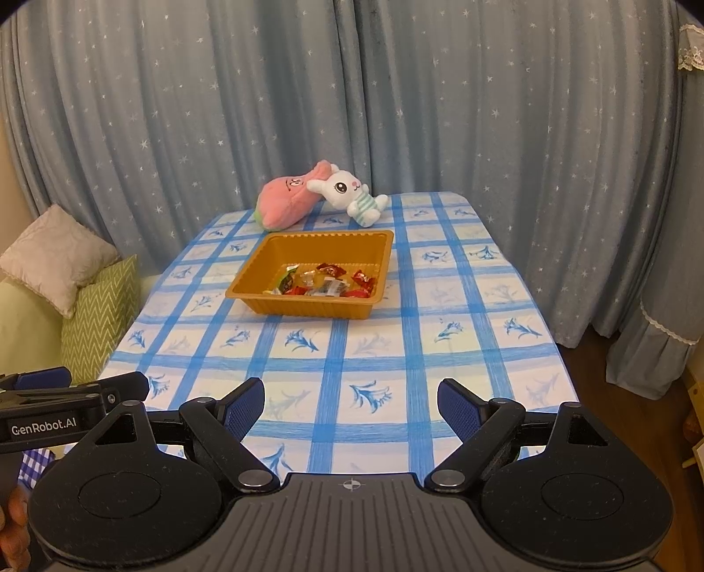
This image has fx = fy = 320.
The camera's distance to the orange plastic tray at pixel <251, 273> comes out to 24 inches.
In the real scene, the orange plastic tray at pixel <251, 273> and pixel <178, 284> are separated by 10 inches, point to point.
From the viewpoint, pixel <564, 331> is farther than pixel <341, 388> by approximately 33 inches.
